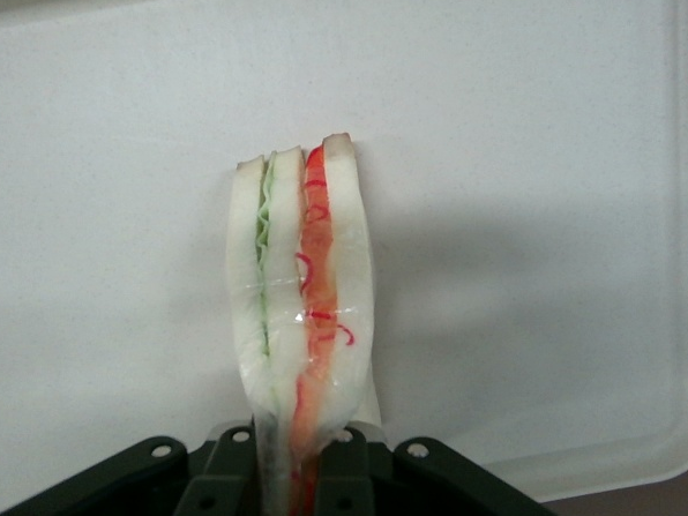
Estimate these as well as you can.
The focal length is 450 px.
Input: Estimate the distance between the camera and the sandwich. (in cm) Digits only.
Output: 13.7
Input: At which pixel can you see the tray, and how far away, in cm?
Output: (521, 207), 20.1 cm
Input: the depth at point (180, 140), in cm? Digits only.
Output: 19.0
